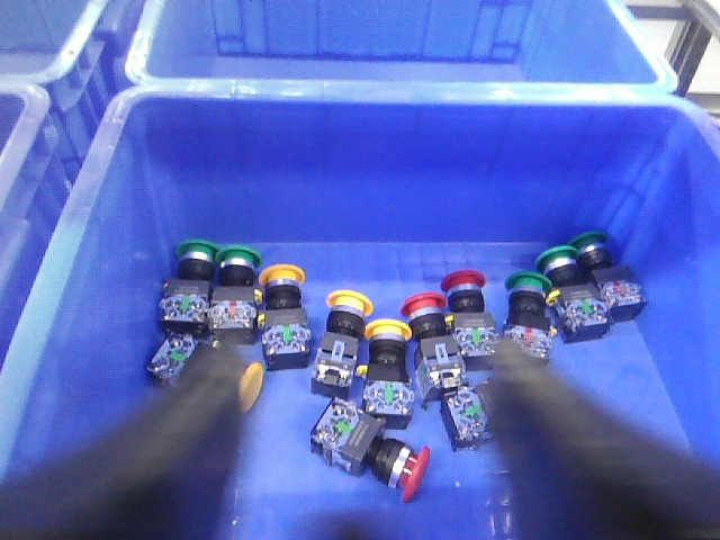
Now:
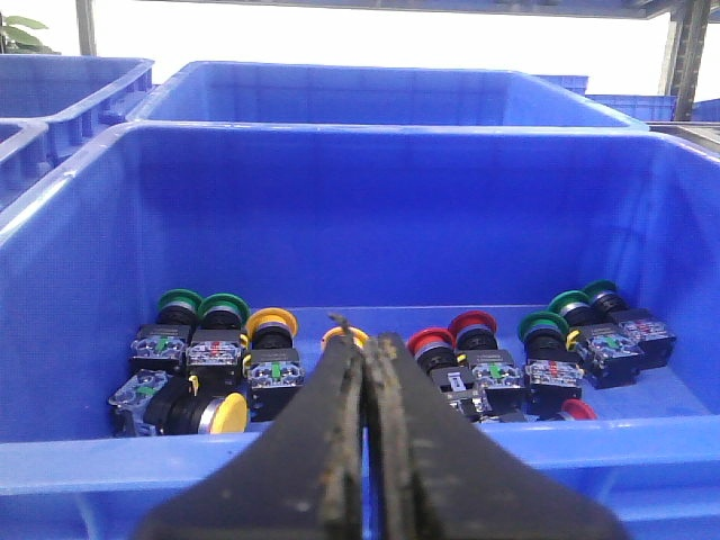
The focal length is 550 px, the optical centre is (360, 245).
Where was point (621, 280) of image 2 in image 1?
[613, 228]
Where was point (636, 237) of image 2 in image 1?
[636, 196]
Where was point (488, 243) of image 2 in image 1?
[491, 195]
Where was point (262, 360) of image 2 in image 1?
[275, 323]
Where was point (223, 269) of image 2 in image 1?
[234, 214]
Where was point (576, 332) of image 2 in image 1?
[557, 292]
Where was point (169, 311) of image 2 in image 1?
[189, 263]
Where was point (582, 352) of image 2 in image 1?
[559, 310]
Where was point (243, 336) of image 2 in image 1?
[257, 291]
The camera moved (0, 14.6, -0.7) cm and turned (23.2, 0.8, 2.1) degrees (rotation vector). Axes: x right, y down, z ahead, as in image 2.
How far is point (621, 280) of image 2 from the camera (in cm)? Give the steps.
Same point in image 1: (613, 228)
Lens distortion: small
Without the rotation = (613, 228) rotated by (-23.2, -0.8, -2.1) degrees = (624, 450)
Parallax in y = 450 − 280 = 170 px
Pixels from centre = 450 − 245 = 205 px
Depth = (focal length × move down − pixels from centre × move ahead) / parallax = (550 × 14.6 − 205 × (-0.7)) / 170 = (8030 − (-143.5)) / 170 = 8173.5 / 170 = 48.1 cm
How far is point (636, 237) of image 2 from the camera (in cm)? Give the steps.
Same point in image 1: (636, 196)
Lens distortion: small
Without the rotation = (636, 196) rotated by (-23.2, -0.8, -2.1) degrees = (640, 414)
Parallax in y = 414 − 237 = 177 px
Pixels from centre = 414 − 245 = 169 px
Depth = (focal length × move down − pixels from centre × move ahead) / parallax = (550 × 14.6 − 169 × (-0.7)) / 177 = (8030 − (-118.3)) / 177 = 8148.3 / 177 = 46.0 cm
